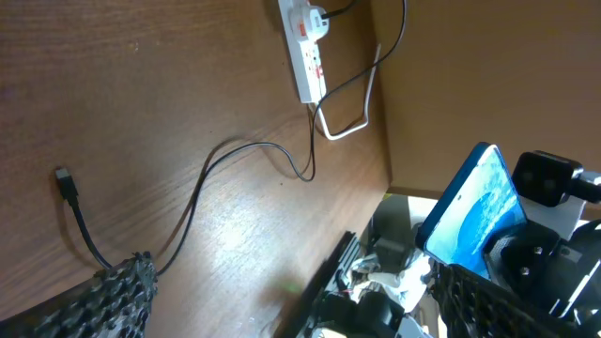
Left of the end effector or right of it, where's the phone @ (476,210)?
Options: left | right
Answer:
right
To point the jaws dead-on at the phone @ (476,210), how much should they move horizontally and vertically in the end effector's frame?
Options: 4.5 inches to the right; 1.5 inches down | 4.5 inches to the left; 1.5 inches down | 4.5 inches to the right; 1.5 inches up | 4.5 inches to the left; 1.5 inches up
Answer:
4.5 inches to the right; 1.5 inches down
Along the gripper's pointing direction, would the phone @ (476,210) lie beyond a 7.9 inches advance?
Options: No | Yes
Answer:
No
